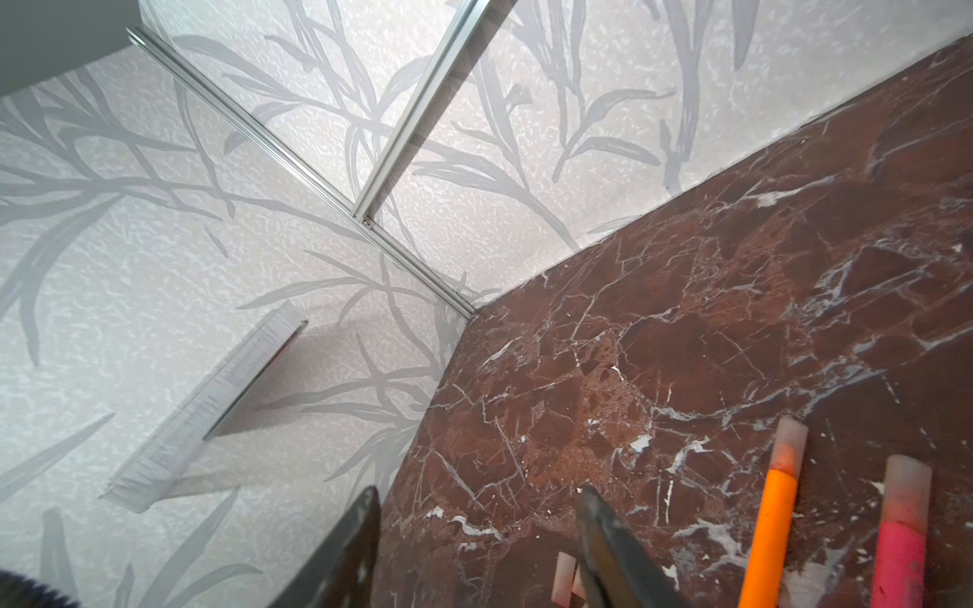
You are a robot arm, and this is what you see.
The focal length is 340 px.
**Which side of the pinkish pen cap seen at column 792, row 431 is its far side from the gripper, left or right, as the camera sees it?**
right

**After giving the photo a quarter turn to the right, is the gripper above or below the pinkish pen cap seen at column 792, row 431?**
above

